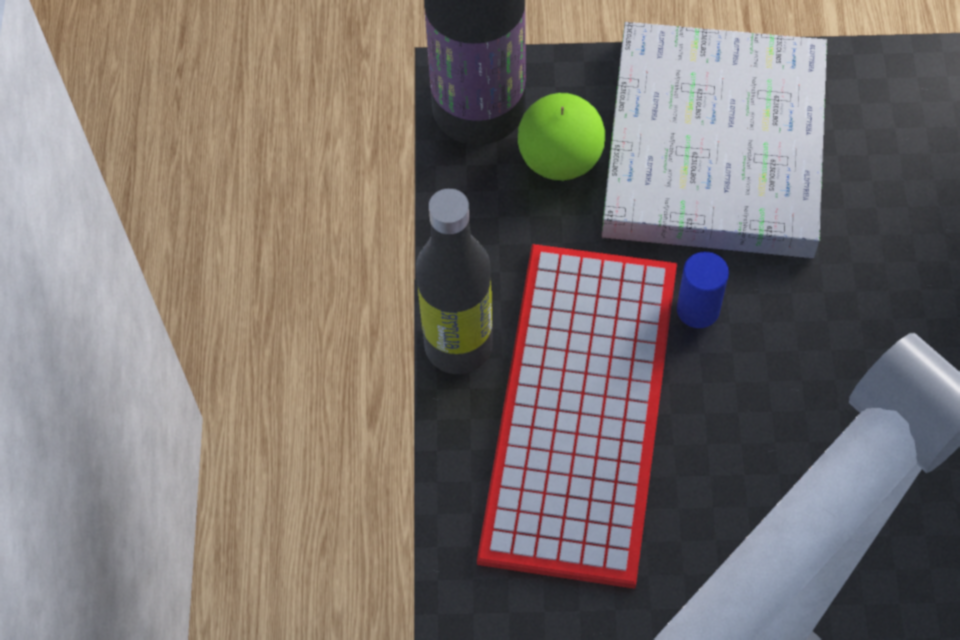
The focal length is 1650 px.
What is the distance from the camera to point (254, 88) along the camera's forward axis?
8.723ft

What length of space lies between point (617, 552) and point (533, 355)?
0.625ft

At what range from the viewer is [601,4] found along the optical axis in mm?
2722

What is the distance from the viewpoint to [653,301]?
144.5 cm

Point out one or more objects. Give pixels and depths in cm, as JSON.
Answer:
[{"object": "keyboard", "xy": [579, 417], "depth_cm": 139.8}, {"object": "bottle", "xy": [454, 288], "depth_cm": 130.5}]

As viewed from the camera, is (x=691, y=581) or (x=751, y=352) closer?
(x=691, y=581)

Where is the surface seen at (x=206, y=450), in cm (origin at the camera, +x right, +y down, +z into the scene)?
(-39.2, 18.7, 236.7)

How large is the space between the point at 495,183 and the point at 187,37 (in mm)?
1327

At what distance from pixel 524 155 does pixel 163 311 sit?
1.115 m

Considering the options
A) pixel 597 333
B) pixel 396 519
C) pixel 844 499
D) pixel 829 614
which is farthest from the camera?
pixel 396 519

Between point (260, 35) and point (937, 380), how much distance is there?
6.466 feet

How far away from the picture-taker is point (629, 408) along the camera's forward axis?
139.8 cm

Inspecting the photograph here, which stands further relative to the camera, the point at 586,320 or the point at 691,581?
the point at 586,320

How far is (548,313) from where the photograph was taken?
4.729ft

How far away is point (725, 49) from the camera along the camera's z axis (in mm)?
1550

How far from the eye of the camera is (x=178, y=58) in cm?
268.9

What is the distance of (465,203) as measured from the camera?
124.5cm

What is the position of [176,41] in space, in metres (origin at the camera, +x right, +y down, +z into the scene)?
(-0.498, -0.457, 2.705)
